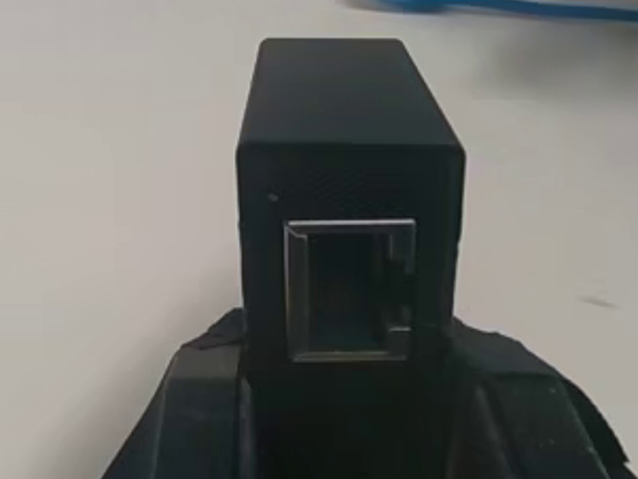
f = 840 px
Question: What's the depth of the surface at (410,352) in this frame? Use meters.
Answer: Roughly 0.080 meters.

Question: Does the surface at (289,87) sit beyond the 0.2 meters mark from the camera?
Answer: No

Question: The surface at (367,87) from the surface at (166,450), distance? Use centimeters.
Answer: Approximately 4.6 centimeters.

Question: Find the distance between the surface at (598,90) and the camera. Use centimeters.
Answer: About 29.6 centimeters from the camera.

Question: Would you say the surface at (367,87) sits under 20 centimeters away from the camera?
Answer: Yes

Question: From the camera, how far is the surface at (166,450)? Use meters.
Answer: It's roughly 0.069 meters from the lens.

